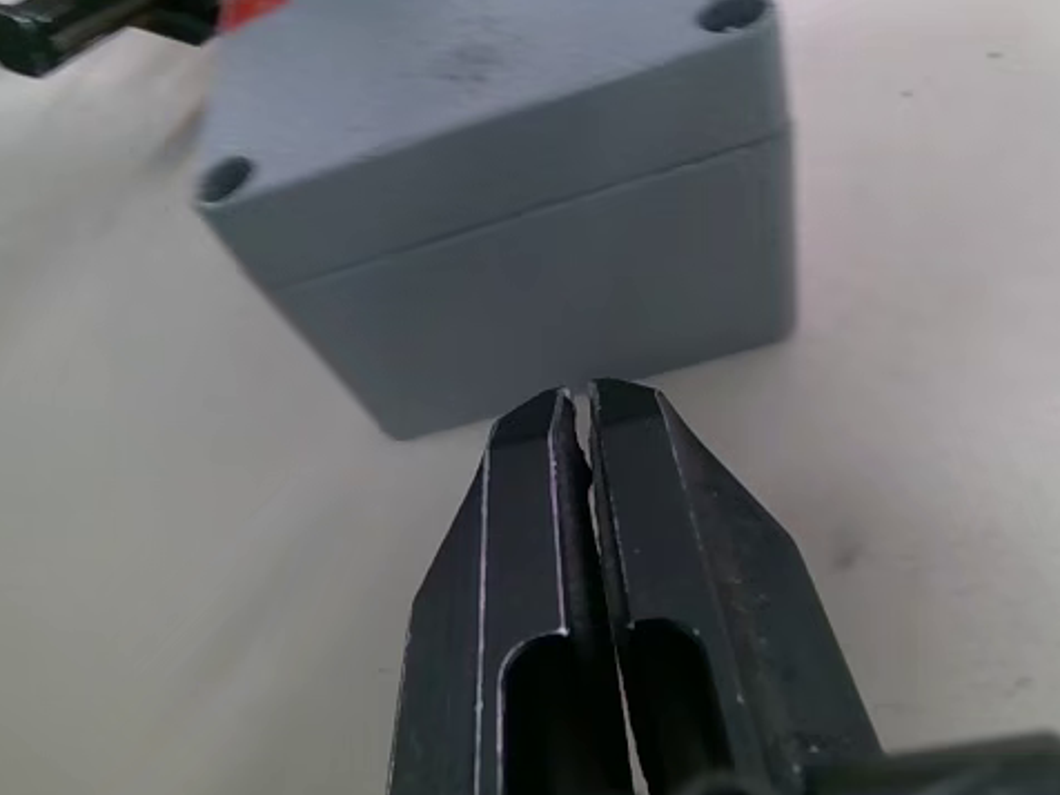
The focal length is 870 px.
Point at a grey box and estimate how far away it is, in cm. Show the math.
Pixel: (499, 170)
Opposite edges: (200, 193), (778, 43)
Size in pixels = √((778 - 200)² + (193 - 43)²) = 597 px
Actual size ≈ 6.5 cm
Depth = focal length · actual size / size in pixels = 870 · 6.5 / 597 = 9.5 cm
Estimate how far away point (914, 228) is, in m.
0.13
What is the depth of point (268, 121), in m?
0.10
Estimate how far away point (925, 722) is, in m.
0.10
